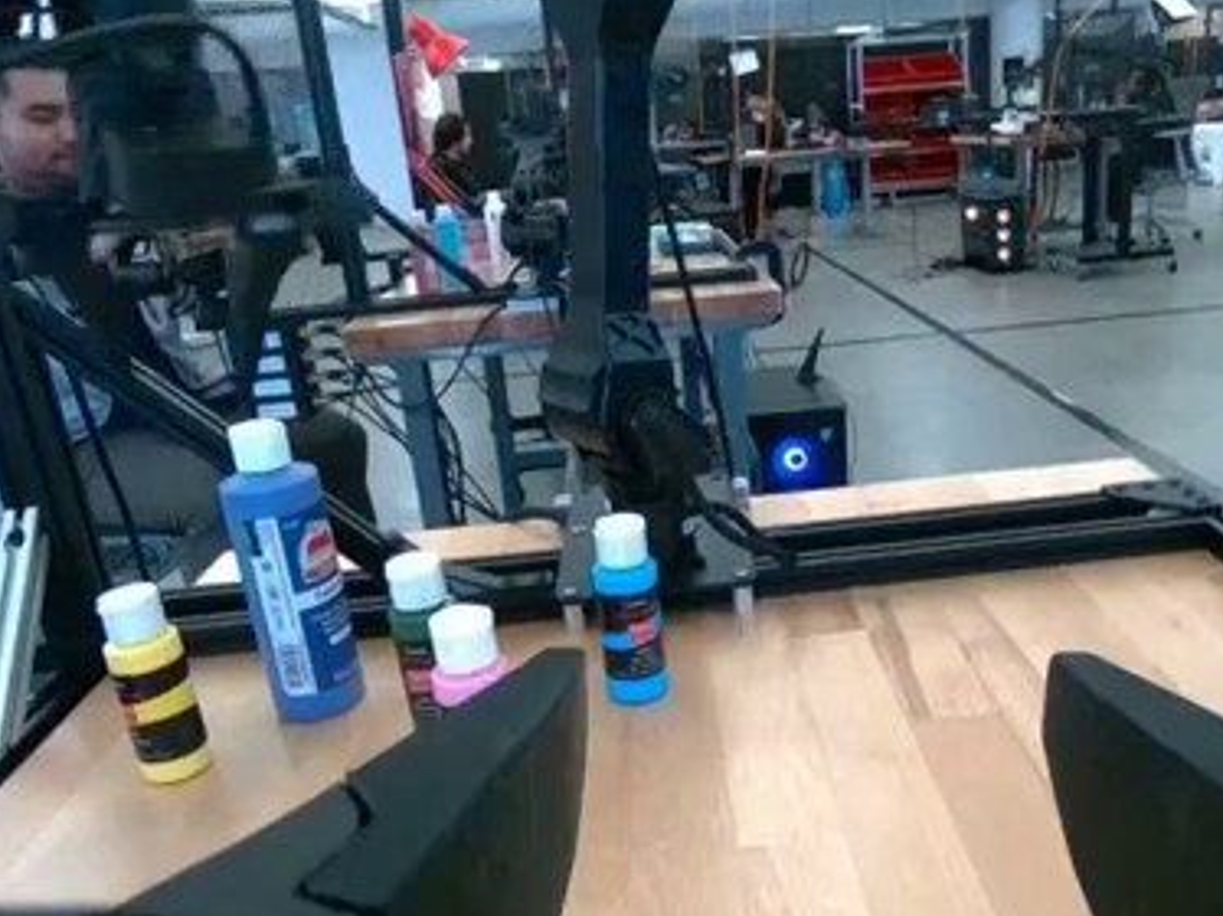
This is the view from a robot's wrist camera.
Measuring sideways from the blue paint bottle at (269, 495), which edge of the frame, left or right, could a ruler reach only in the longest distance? Right
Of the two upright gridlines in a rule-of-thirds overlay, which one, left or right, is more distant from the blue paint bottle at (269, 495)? Right
